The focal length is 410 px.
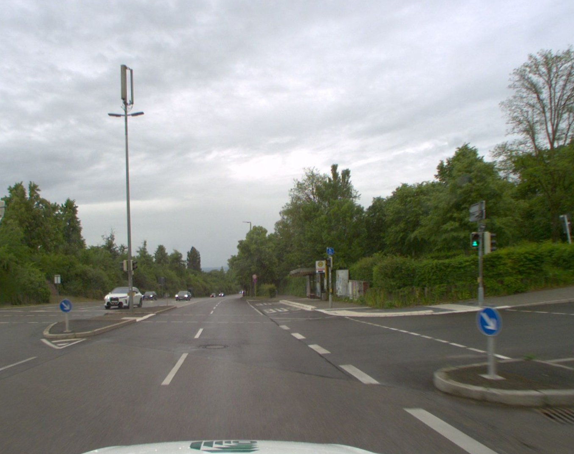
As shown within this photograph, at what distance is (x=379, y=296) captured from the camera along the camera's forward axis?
75.2 feet

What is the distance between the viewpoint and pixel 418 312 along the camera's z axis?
17680 millimetres

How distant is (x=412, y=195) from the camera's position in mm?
32450

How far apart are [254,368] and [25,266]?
36798mm

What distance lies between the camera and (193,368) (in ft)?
24.0

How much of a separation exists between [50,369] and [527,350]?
30.9 feet

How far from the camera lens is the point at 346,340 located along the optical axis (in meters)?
11.2

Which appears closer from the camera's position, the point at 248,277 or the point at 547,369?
the point at 547,369

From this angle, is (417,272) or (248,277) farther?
(248,277)

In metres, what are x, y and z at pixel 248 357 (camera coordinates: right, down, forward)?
(-0.86, 2.79, 8.65)

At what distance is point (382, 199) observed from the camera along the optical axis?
35.8 m

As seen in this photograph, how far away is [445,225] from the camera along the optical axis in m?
22.7

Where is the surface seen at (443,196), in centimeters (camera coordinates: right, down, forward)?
(797, -144, 2389)

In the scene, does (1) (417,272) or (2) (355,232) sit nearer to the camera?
(1) (417,272)

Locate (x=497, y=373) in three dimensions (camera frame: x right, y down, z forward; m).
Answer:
(3.06, 2.17, 6.51)

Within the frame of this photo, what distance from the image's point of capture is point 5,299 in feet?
99.7

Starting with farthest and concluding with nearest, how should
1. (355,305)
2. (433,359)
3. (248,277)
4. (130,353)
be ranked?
(248,277) → (355,305) → (130,353) → (433,359)

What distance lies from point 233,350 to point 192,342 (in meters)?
1.80

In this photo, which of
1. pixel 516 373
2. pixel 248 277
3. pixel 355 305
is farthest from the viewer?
pixel 248 277

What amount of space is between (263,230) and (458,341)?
50.0 m

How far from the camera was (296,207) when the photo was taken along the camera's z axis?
135ft

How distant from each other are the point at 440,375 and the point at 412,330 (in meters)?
6.17

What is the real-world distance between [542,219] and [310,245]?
59.3 feet
